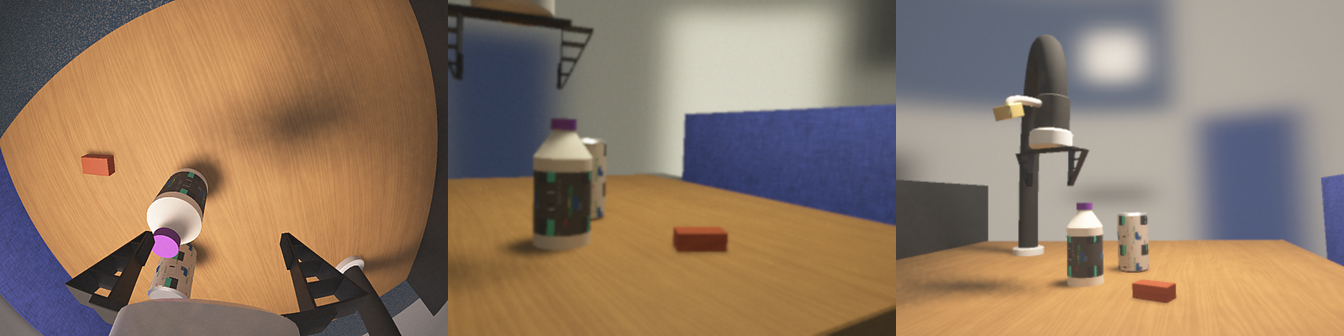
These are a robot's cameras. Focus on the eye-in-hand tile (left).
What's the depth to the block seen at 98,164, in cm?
The camera sees the block seen at 98,164 at a depth of 27.9 cm.
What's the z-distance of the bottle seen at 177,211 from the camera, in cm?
Relative to the camera, the bottle seen at 177,211 sits at a depth of 19.9 cm.
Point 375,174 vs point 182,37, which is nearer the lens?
Of point 375,174 and point 182,37, the camera is closer to point 182,37.
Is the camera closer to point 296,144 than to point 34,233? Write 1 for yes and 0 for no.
1
